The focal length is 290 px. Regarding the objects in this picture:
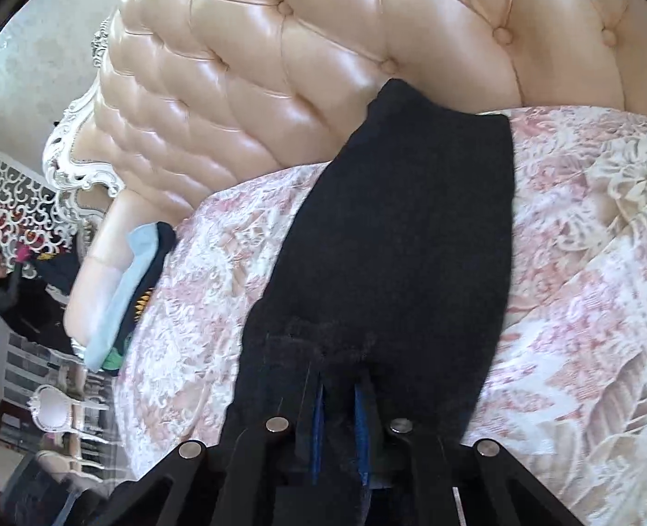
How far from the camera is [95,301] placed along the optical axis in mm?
632

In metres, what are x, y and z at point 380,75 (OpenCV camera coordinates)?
(0.060, -0.210, 0.263)

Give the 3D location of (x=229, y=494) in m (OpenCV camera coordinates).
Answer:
(-0.020, 0.045, 0.041)

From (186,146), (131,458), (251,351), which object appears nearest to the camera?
(251,351)

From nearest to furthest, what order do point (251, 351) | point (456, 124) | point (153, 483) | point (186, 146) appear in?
1. point (153, 483)
2. point (251, 351)
3. point (456, 124)
4. point (186, 146)

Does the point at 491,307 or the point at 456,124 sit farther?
the point at 456,124

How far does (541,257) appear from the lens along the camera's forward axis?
0.408 feet

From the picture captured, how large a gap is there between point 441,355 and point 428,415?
2.7cm

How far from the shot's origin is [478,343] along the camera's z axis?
0.363 ft

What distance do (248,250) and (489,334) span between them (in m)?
0.31

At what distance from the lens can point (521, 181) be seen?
6.24 inches

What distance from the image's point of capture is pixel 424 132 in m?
0.20

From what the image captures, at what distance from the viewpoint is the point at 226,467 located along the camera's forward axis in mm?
55

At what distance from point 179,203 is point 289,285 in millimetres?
704

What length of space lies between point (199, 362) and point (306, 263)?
0.21 meters

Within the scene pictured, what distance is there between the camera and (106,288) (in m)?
0.65

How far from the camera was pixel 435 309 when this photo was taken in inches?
4.95

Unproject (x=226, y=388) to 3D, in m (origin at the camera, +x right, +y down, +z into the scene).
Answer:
(-0.093, 0.116, 0.239)

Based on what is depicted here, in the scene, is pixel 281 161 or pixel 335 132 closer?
pixel 335 132

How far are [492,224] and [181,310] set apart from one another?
1.332ft

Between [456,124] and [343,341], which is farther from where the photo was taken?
[456,124]

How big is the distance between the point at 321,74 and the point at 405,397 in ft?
1.11

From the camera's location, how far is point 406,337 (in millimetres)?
124
